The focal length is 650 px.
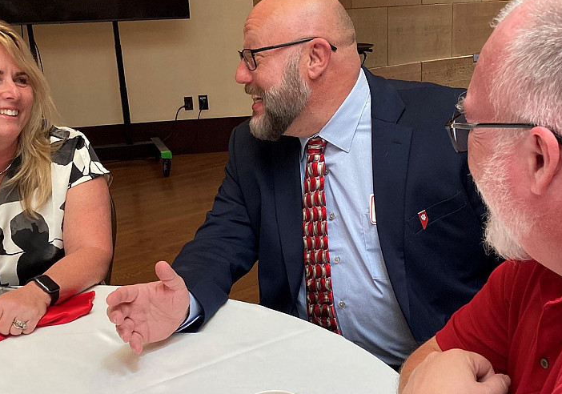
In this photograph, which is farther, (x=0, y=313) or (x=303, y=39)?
(x=303, y=39)

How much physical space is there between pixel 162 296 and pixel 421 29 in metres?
6.96

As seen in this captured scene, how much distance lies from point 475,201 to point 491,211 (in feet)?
2.81

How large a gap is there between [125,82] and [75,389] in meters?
5.31

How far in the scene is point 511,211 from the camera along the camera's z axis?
871 mm

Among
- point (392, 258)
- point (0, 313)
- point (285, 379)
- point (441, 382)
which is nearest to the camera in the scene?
point (441, 382)

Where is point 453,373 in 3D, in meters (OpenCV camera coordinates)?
(0.27, 0.27, 1.00)

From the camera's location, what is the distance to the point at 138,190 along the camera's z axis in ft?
17.6

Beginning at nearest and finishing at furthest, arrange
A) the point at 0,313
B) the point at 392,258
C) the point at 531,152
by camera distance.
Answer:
the point at 531,152 < the point at 0,313 < the point at 392,258

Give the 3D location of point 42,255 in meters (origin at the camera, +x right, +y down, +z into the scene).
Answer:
(-0.70, 0.17, 1.91)

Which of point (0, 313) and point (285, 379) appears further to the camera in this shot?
point (0, 313)

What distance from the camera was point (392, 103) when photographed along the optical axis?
188 centimetres

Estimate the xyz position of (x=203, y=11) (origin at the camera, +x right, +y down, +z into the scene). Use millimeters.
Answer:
(-743, -1785, 6266)

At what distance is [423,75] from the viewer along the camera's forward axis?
7888mm

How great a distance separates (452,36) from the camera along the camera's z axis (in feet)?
26.2

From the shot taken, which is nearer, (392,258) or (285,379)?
(285,379)

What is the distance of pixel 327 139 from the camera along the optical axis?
188 cm

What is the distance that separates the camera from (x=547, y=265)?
0.88 metres

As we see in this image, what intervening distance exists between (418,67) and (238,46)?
8.09 feet

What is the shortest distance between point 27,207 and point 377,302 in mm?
1047

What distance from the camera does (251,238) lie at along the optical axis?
1947mm

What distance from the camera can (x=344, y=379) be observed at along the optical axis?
1144 millimetres

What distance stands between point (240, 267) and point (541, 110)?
1.21m
